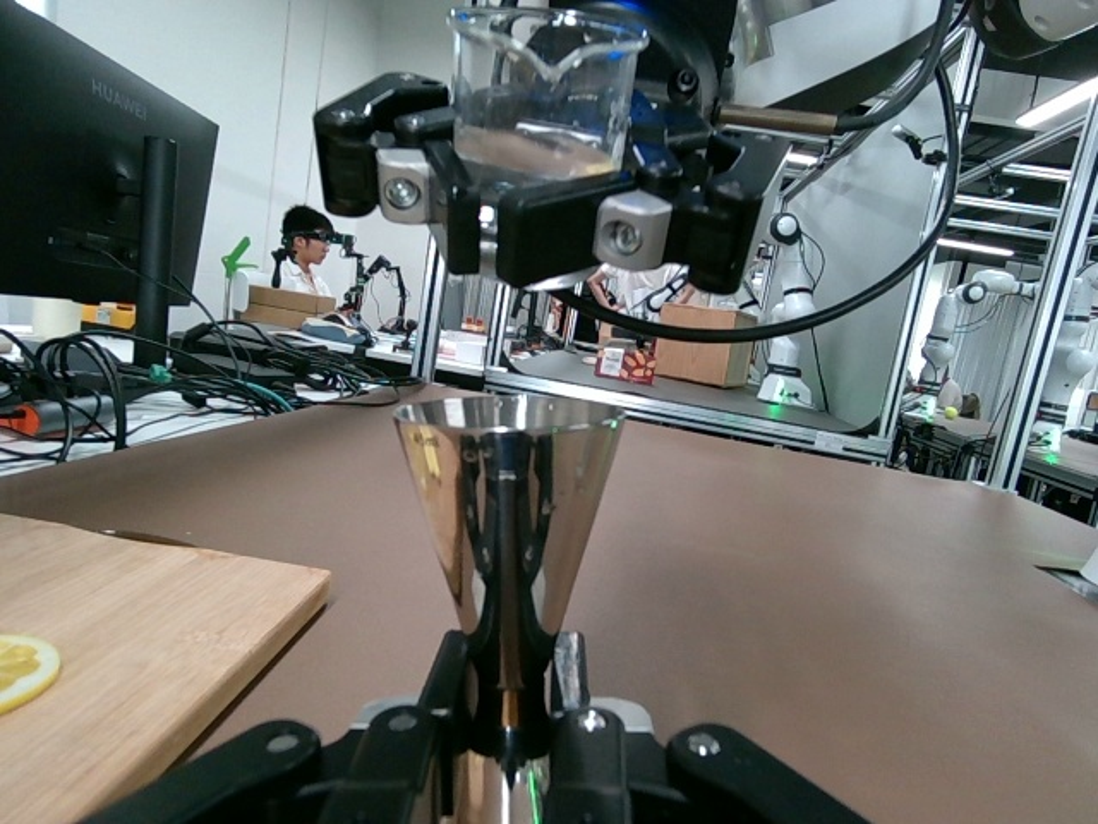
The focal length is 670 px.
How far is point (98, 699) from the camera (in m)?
0.240
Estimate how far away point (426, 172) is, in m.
0.214
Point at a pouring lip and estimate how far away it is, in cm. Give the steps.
Location: (482, 412)
Opposite edges: (395, 414), (625, 414)
Span in pixels = 625 - 395 = 230 px
Actual span ≈ 4.5 cm
Depth = focal length * actual span / span in pixels = 670 * 4.5 / 230 = 13.1 cm
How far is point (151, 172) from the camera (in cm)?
87.8
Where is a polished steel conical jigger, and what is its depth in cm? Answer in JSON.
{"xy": [508, 471], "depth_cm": 11.2}
